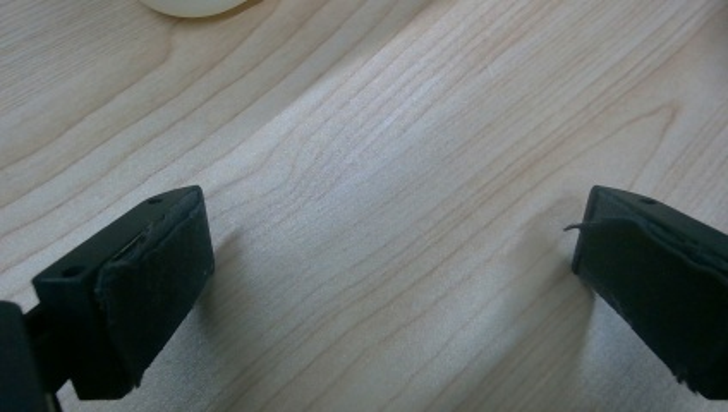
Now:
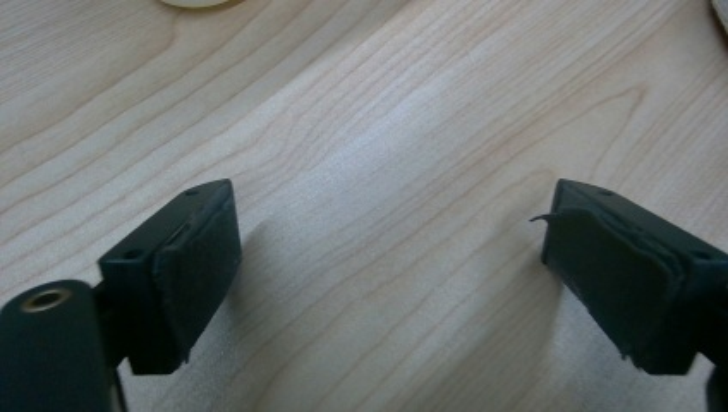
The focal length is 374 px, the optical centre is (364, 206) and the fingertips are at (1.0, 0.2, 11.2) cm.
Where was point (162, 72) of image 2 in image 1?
[158, 89]
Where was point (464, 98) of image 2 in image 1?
[483, 118]
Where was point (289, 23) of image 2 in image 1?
[294, 34]
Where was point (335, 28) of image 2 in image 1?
[344, 40]
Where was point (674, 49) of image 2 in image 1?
[706, 62]
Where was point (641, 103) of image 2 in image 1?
[673, 123]
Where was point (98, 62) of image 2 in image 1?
[90, 78]
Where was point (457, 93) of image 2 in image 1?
[476, 112]
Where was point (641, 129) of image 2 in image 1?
[674, 152]
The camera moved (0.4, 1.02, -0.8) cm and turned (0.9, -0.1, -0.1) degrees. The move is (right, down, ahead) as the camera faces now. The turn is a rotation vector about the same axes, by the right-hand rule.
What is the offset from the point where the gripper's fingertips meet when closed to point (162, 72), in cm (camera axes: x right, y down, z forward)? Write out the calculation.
Same point in image 1: (158, 89)
Lens distortion: small
With the camera's turn undone = (158, 89) rotated by (-0.9, 0.1, 0.1) degrees = (160, 95)
Disparity in y = 95 − 72 = 23 px
Pixels from centre = 95 − 206 = -111 px
Depth = (focal length × move down − pixels from centre × move ahead) ÷ disparity = (374 × 1.02 − (-111) × (-0.8)) ÷ 23 = (381.48 − 88.8) ÷ 23 = 292.68 ÷ 23 = 12.7 cm
Right of the camera = (x − centre x) × depth ÷ focal length = (162 − 364) × 12.7 ÷ 374 = -6.9 cm
Down from the camera = (y − centre y) × depth ÷ focal length = (72 − 206) × 12.7 ÷ 374 = -4.6 cm
From the fingertips = (right, down, depth) − fingertips = (-6.9, -4.6, 12.7) − (1.0, 0.2, 11.2) = (-7.9, -4.8, 1.5) cm
If I closed now, would that point be between the fingertips? no
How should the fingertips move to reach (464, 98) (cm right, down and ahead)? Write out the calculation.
Same point in image 1: (483, 118)
Lens distortion: small
With the camera's turn undone = (483, 118) rotated by (-0.9, 0.1, 0.1) degrees = (483, 124)
Disparity in y = 124 − 98 = 26 px
Pixels from centre = 124 − 206 = -82 px
Depth = (focal length × move down − pixels from centre × move ahead) ÷ disparity = (374 × 1.02 − (-82) × (-0.8)) ÷ 26 = (381.48 − 65.6) ÷ 26 = 315.88 ÷ 26 = 12.1 cm
Right of the camera = (x − centre x) × depth ÷ focal length = (464 − 364) × 12.1 ÷ 374 = 3.2 cm
Down from the camera = (y − centre y) × depth ÷ focal length = (98 − 206) × 12.1 ÷ 374 = -3.5 cm
From the fingertips = (right, down, depth) − fingertips = (3.2, -3.5, 12.1) − (1.0, 0.2, 11.2) = (2.2, -3.7, 0.9) cm
If I closed now, would that point be between the fingertips? no
